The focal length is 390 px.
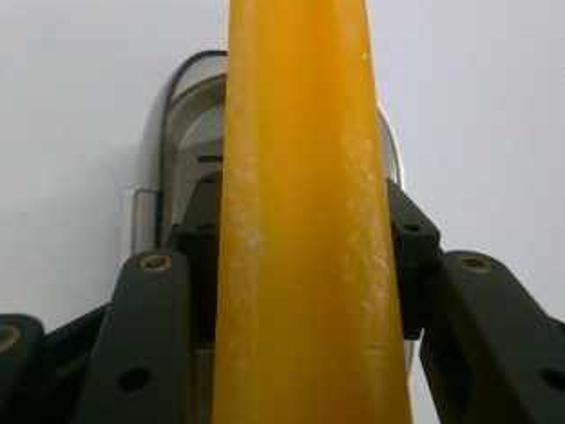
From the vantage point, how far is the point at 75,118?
156 mm

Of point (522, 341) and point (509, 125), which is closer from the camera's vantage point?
point (522, 341)

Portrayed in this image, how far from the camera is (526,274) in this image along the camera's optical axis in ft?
0.687

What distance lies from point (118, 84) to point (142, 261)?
0.117 metres

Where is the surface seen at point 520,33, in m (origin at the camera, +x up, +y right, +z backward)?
(0.111, 0.148, -0.250)

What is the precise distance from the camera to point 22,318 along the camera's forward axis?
6.1cm

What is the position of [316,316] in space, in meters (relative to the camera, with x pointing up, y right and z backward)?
(-0.019, 0.006, -0.070)

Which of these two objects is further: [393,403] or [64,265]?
[64,265]

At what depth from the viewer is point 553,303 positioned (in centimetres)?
21.1

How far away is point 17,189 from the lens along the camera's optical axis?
144 millimetres

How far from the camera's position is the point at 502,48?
0.242 metres

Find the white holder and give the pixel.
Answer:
(162, 149)

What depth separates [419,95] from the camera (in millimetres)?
215

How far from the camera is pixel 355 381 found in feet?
0.222

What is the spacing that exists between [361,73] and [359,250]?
0.121ft

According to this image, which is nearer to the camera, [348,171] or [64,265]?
[348,171]

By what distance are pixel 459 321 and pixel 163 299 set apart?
50 millimetres

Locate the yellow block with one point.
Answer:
(308, 231)

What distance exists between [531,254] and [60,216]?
0.750 ft
